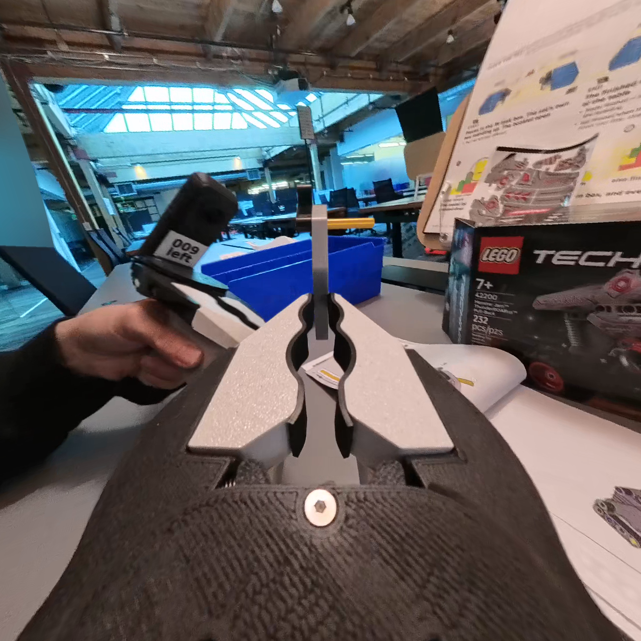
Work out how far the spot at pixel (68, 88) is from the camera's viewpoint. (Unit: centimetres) 406.0cm
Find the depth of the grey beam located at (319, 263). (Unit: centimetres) 13.5cm
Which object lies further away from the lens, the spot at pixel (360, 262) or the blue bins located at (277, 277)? The spot at pixel (360, 262)
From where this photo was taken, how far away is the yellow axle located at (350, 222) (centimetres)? 14.6cm
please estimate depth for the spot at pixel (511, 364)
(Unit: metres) 0.227m
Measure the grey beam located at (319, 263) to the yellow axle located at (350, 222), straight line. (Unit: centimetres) 3.2cm
